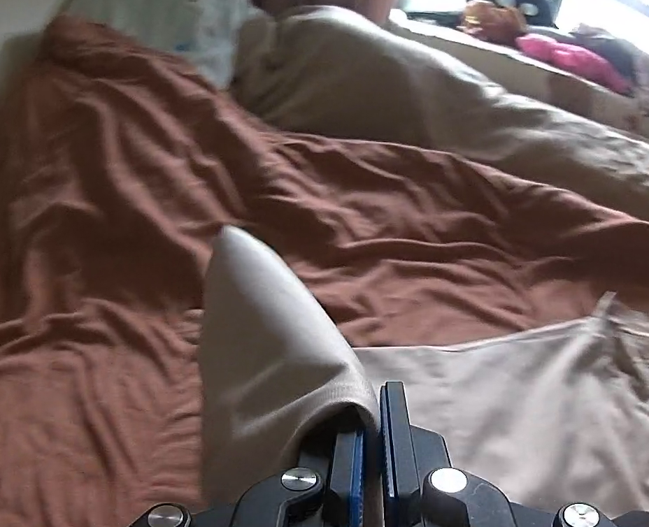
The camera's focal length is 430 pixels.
- depth from camera for the spot at pixel (8, 388)
- It's about 318 millimetres away.
- depth from camera for the spot at pixel (143, 244)
- It's about 459 millimetres away.
- depth from camera for the spot at pixel (631, 100)
- It's about 1193 millimetres away.
- depth from camera for the spot at pixel (406, 344)
- It's about 446 millimetres away.
- depth from camera for the spot at pixel (551, 435)
- It's about 351 millimetres away.
